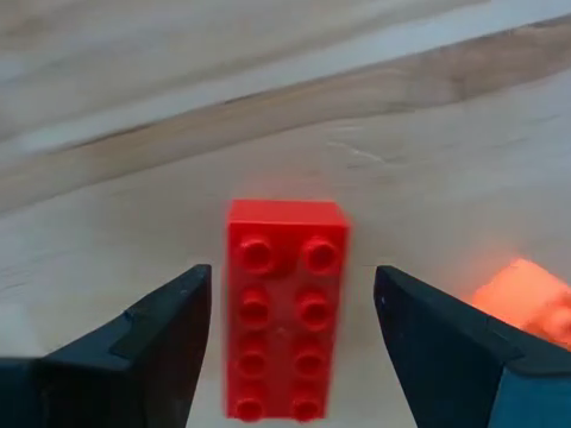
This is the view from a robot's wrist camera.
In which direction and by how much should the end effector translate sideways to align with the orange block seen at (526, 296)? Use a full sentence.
With respect to the gripper tips, the lateral displacement of the orange block seen at (526, 296) is 6.7 cm to the right.

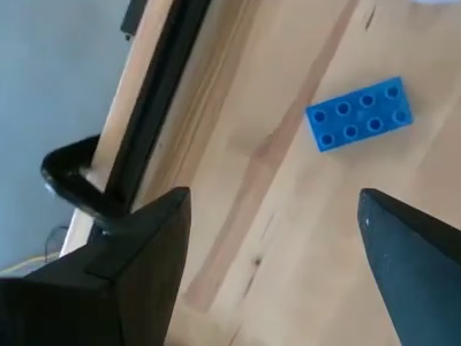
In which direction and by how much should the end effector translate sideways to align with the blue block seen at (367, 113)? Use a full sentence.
With respect to the gripper tips, the lateral displacement of the blue block seen at (367, 113) is 6.8 cm to the right.

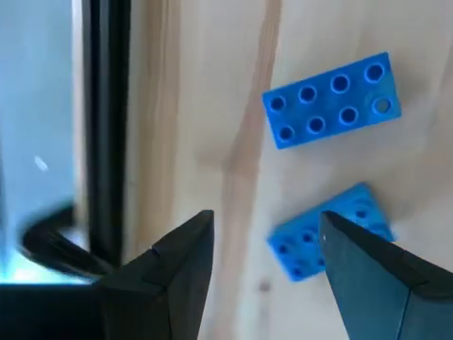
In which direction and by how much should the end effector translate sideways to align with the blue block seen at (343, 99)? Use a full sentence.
With respect to the gripper tips, the lateral displacement of the blue block seen at (343, 99) is 3.9 cm to the right.

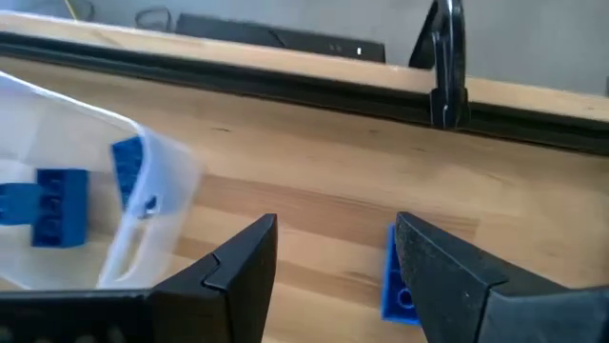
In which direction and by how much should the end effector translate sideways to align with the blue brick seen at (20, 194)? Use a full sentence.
With respect to the gripper tips, the lateral displacement of the blue brick seen at (20, 194) is 23.8 cm to the left.

